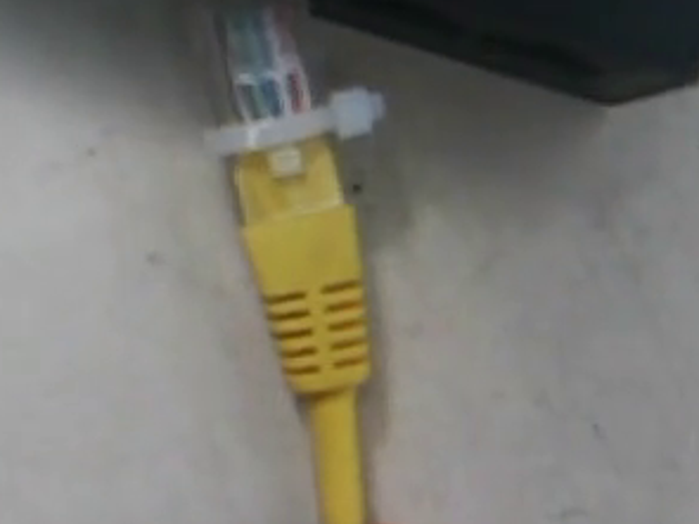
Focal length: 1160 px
How far apart are the point at x=470, y=145 and the point at x=261, y=347 in real space, point to point?
Answer: Around 1.3 inches.
If you measured straight from the point at x=467, y=299 to the point at x=27, y=259 with a ruler, what would you get?
Answer: Around 1.9 inches.
From the camera, how far is the point at x=261, y=347?
Answer: Around 5.0 inches.
Is the point at x=467, y=299 nearer than 2 inches to the camera or not?
Answer: No.
Quick one: depth of the point at x=27, y=259?
Answer: Around 4.9 inches.
Estimate depth: the point at x=200, y=437.
Answer: Around 5.0 inches.
